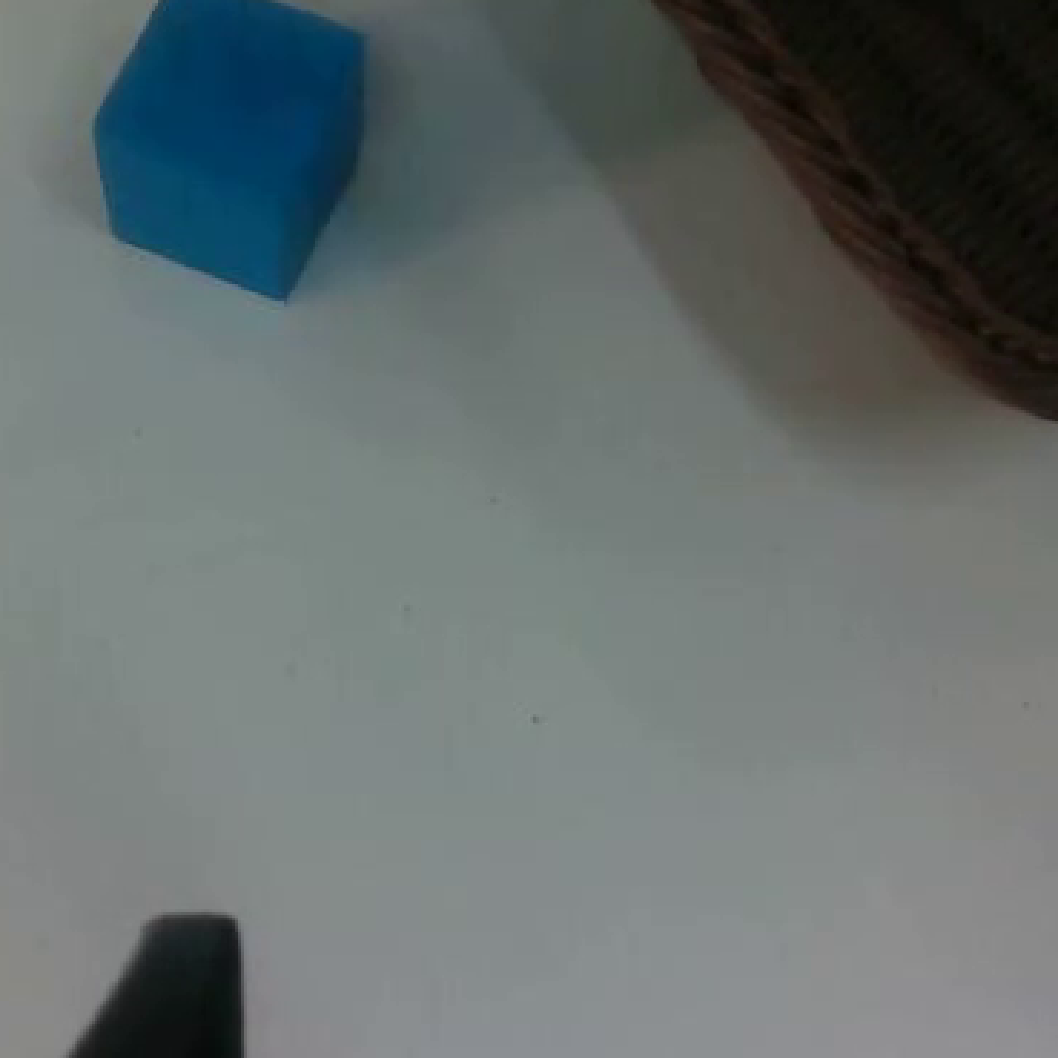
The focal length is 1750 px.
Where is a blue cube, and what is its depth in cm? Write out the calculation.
Position in the image: (230, 118)
Opposite edges: (179, 262), (277, 5)
Size in pixels = √((277 - 179)² + (262 - 5)²) = 275 px
Real size ≈ 6.6 cm
Depth = focal length · real size / size in pixels = 1750 · 6.6 / 275 = 42.0 cm
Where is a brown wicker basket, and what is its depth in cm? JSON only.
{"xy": [993, 133], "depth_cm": 44.6}
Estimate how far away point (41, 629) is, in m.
0.414
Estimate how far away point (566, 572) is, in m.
0.419
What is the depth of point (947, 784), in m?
0.402
